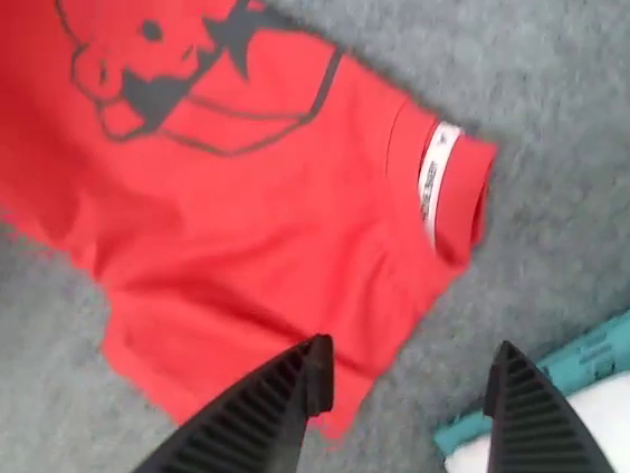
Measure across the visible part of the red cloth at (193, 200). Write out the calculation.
True size ≈ 18.3 cm
Opposite edges: (103, 344), (301, 30)
Size in the image = √((301 − 103)² + (344 − 30)²) = 371 px
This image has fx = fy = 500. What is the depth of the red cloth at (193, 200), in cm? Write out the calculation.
Distance = focal length × true size ÷ size in the image = 500 × 18.3 ÷ 371 = 24.7 cm
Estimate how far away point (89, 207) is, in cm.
24.5
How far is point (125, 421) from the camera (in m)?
0.260
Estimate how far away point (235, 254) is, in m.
0.255
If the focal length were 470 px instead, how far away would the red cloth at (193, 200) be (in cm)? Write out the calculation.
Distance = focal length × true size ÷ size in the image = 470 × 18.3 ÷ 371 = 23.2 cm
